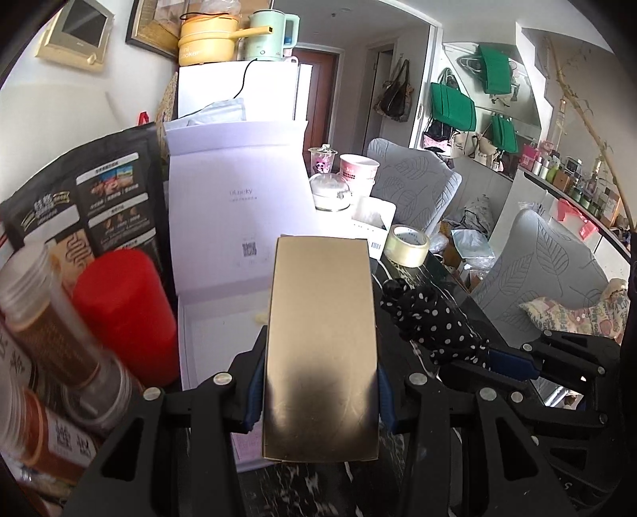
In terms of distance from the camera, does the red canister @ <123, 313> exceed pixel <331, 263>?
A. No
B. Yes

B.

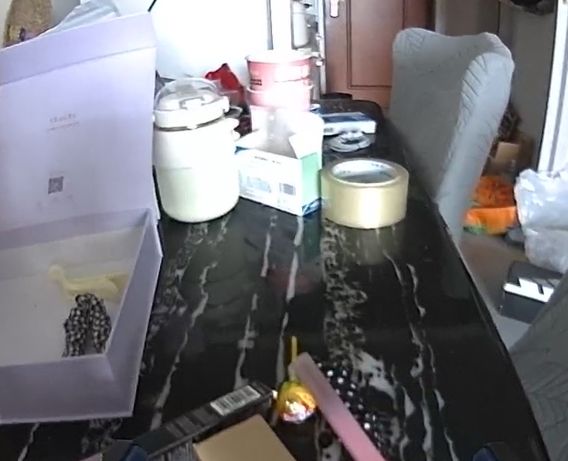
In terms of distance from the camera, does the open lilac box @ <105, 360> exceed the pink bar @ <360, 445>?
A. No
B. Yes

B.

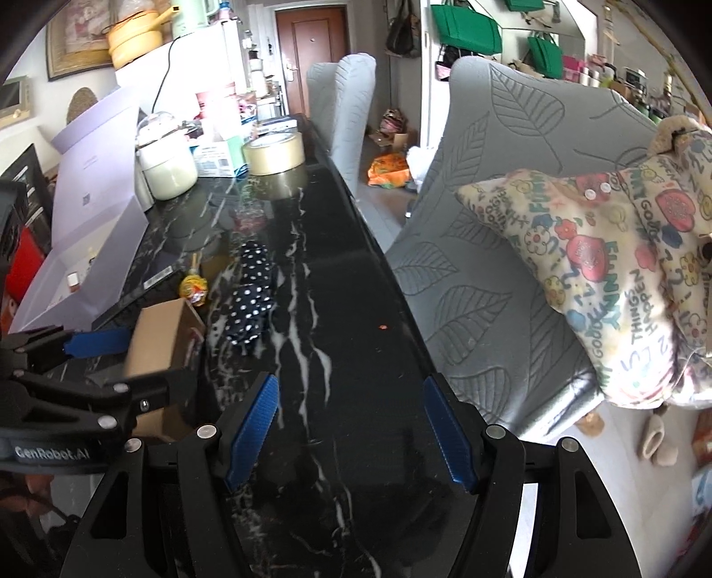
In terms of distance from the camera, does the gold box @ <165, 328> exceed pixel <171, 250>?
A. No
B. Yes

A.

